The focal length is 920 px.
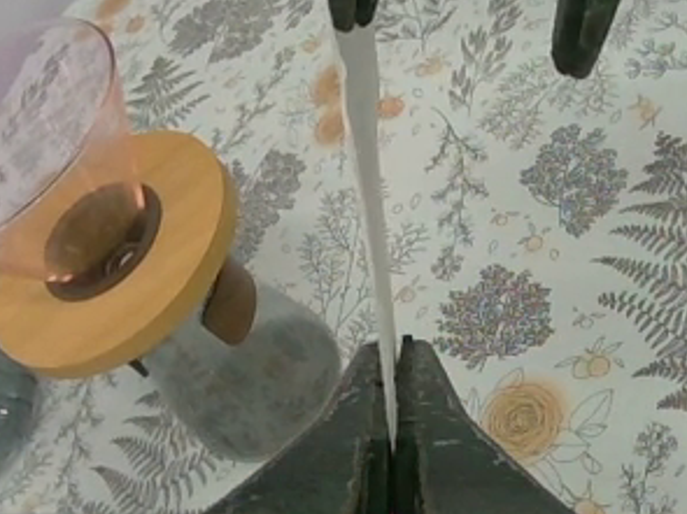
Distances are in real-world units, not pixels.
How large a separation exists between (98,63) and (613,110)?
0.902ft

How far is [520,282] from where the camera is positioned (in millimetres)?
459

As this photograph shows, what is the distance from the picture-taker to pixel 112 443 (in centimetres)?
52.6

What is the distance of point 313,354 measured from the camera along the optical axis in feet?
1.560

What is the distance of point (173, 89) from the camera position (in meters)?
0.700

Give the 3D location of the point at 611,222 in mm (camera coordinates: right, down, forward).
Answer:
(135, -18, 453)

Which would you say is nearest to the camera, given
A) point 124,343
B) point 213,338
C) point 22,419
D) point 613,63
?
point 124,343

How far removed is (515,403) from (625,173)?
5.39 inches

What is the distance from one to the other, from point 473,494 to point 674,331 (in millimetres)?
348

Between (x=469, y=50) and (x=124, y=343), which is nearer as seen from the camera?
(x=124, y=343)

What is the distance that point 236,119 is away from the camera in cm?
64.3

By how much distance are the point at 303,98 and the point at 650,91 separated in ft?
0.774

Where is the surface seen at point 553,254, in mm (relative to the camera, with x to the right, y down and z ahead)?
(107, -1, 458)

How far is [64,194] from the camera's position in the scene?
0.324 m

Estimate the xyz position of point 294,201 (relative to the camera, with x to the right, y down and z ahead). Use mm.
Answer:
(-30, -35, 570)

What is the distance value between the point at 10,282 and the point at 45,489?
17.1 cm

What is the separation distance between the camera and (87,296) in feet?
1.241

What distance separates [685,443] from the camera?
1.233 ft

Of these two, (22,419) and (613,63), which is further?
(22,419)

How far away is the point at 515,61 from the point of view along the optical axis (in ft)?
1.800

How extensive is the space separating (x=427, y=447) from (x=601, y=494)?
309mm

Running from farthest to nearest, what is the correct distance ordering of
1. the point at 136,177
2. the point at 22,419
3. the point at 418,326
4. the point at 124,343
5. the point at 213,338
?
the point at 22,419, the point at 418,326, the point at 213,338, the point at 136,177, the point at 124,343

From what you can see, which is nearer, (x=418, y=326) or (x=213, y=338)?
(x=213, y=338)
